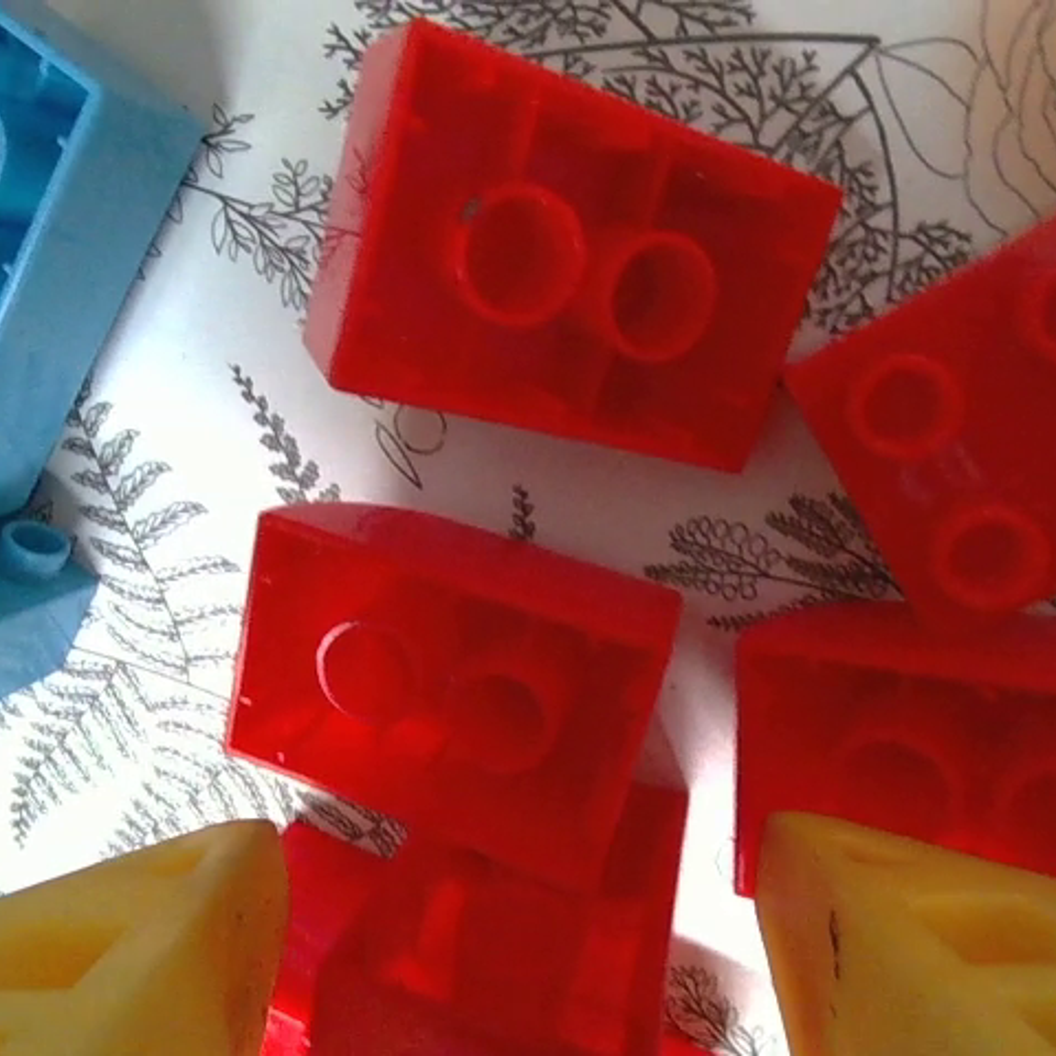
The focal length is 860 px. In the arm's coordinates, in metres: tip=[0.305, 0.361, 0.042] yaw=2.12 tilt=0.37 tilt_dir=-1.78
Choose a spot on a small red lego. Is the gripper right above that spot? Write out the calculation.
Small red lego: pixel (555, 262)
Where the gripper would land: (530, 834)
Gap right in the picture ≈ 0.004 m
Gap up in the picture ≈ 0.062 m
Picture right, in the arm's axes = (cos(yaw), sin(yaw)) = (cos(2.12), sin(2.12)) = (-0.522, 0.853)
Picture up, in the arm's axes = (-sin(yaw), cos(yaw)) = (-0.853, -0.522)
Move = gap right · picture right + gap up · picture up = 0.004 · (-0.522, 0.853) + 0.062 · (-0.853, -0.522) = (-0.055, -0.029) m
Target = tip + move = (0.305, 0.361) + (-0.055, -0.029) = (0.250, 0.332) m
Length of the move = √((-0.055)² + (-0.029)²) = 0.062 m
Lined up (within 0.02 m)? 0.062 ≥ 0.02, so no
